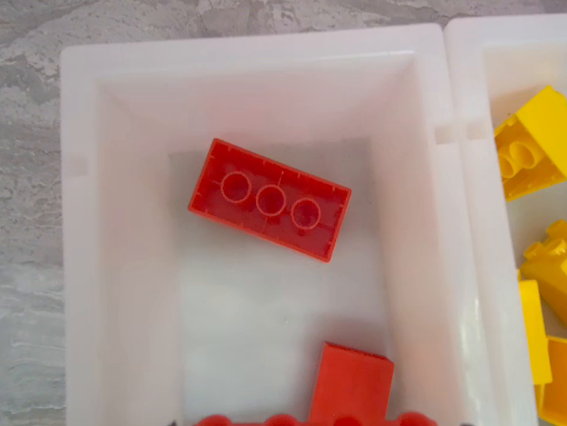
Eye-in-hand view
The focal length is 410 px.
[request] which way does the long red lego near (252, 194) need to move to get to the yellow brick near (546, 143)? left or right?
[reply] Right
[request] Quick check: is the long red lego near (252, 194) narrow enough for fingers that open to 0.01 m? (yes/no)
[reply] No
